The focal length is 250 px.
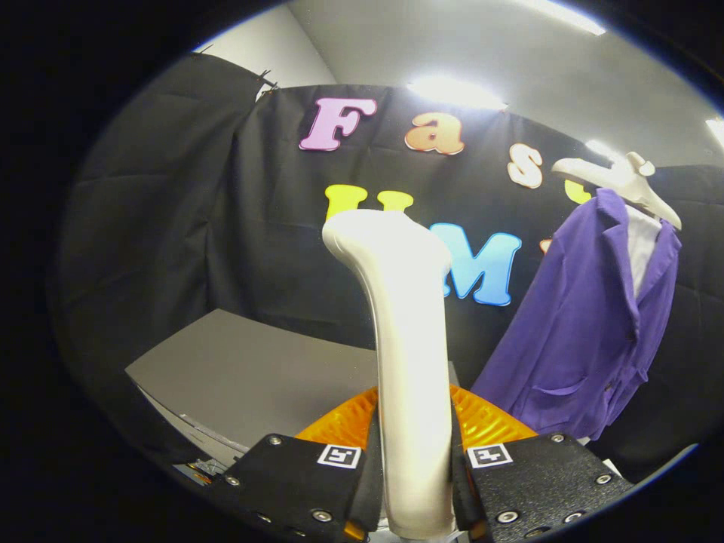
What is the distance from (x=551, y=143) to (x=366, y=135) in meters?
0.771

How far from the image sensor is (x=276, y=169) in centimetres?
83.4

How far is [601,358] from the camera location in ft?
0.773

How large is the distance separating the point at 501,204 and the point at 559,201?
265 millimetres

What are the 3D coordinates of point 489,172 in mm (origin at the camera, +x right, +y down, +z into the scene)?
(444, -428, 749)

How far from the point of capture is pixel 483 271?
79.7cm

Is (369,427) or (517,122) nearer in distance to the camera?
(369,427)

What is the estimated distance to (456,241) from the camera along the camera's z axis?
807 mm

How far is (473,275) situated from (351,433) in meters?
0.830

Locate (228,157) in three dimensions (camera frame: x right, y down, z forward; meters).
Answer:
(-0.588, -0.536, 0.817)

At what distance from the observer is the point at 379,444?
0.253 ft

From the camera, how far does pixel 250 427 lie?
0.706 ft

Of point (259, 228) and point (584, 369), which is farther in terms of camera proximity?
point (259, 228)

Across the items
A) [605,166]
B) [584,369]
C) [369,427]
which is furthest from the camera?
[605,166]

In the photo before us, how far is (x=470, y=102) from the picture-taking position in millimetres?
723

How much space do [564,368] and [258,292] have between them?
964mm

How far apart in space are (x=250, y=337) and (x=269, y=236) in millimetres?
551

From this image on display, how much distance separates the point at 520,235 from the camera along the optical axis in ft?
2.464

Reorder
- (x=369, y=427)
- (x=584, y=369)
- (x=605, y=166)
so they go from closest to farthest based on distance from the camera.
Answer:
(x=369, y=427) → (x=584, y=369) → (x=605, y=166)

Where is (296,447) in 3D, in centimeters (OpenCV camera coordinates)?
(-2.8, 6.9, 6.3)

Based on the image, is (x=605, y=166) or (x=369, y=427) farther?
(x=605, y=166)

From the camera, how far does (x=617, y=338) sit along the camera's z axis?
8.60 inches

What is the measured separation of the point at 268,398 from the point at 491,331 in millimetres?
818
